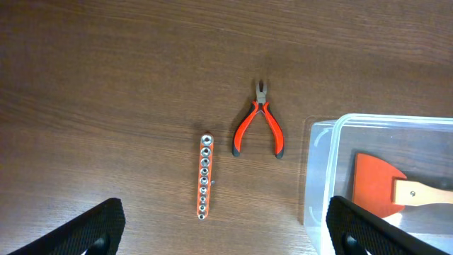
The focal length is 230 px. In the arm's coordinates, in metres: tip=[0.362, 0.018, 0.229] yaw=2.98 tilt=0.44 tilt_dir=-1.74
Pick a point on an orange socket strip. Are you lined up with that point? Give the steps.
Orange socket strip: at (207, 142)
Where the gripper would land: (225, 148)
Error right in the image ≈ -0.026 m
Error up in the image ≈ 0.010 m
Image right, in the arm's axes = (cos(yaw), sin(yaw)) = (cos(2.98), sin(2.98)) = (-0.987, 0.161)
Image up, in the arm's axes = (-sin(yaw), cos(yaw)) = (-0.161, -0.987)
Move = error right × image right + error up × image up = -0.026 × (-0.987, 0.161) + 0.010 × (-0.161, -0.987) = (0.024, -0.014) m
New position = tip + move = (0.362, 0.018) + (0.024, -0.014) = (0.386, 0.004) m
Distance to move = √(0.024² + (-0.014)²) = 0.028 m
Lined up (within 0.02 m)? 0.028 ≥ 0.02, so no
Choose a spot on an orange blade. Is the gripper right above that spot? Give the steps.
Orange blade: at (376, 174)
Where the gripper would land: (225, 148)
Error right in the image ≈ 0.219 m
Error up in the image ≈ -0.036 m
Image right, in the arm's axes = (cos(yaw), sin(yaw)) = (cos(2.98), sin(2.98)) = (-0.987, 0.161)
Image up, in the arm's axes = (-sin(yaw), cos(yaw)) = (-0.161, -0.987)
Move = error right × image right + error up × image up = 0.219 × (-0.987, 0.161) + (-0.036) × (-0.161, -0.987) = (-0.210, 0.071) m
New position = tip + move = (0.362, 0.018) + (-0.210, 0.071) = (0.152, 0.089) m
Distance to move = √((-0.210)² + 0.071²) = 0.222 m
Lined up (within 0.02 m)? 0.222 ≥ 0.02, so no
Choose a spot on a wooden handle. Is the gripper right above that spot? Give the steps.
Wooden handle: at (414, 194)
Where the gripper would land: (225, 148)
Error right in the image ≈ 0.269 m
Error up in the image ≈ -0.064 m
Image right, in the arm's axes = (cos(yaw), sin(yaw)) = (cos(2.98), sin(2.98)) = (-0.987, 0.161)
Image up, in the arm's axes = (-sin(yaw), cos(yaw)) = (-0.161, -0.987)
Move = error right × image right + error up × image up = 0.269 × (-0.987, 0.161) + (-0.064) × (-0.161, -0.987) = (-0.255, 0.106) m
New position = tip + move = (0.362, 0.018) + (-0.255, 0.106) = (0.107, 0.124) m
Distance to move = √((-0.255)² + 0.106²) = 0.276 m
Lined up (within 0.02 m)? 0.276 ≥ 0.02, so no
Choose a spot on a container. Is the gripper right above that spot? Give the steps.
Container: at (409, 141)
Where the gripper would land: (225, 148)
Error right in the image ≈ 0.273 m
Error up in the image ≈ 0.011 m
Image right, in the arm's axes = (cos(yaw), sin(yaw)) = (cos(2.98), sin(2.98)) = (-0.987, 0.161)
Image up, in the arm's axes = (-sin(yaw), cos(yaw)) = (-0.161, -0.987)
Move = error right × image right + error up × image up = 0.273 × (-0.987, 0.161) + 0.011 × (-0.161, -0.987) = (-0.271, 0.033) m
New position = tip + move = (0.362, 0.018) + (-0.271, 0.033) = (0.091, 0.051) m
Distance to move = √((-0.271)² + 0.033²) = 0.273 m
Lined up (within 0.02 m)? 0.273 ≥ 0.02, so no
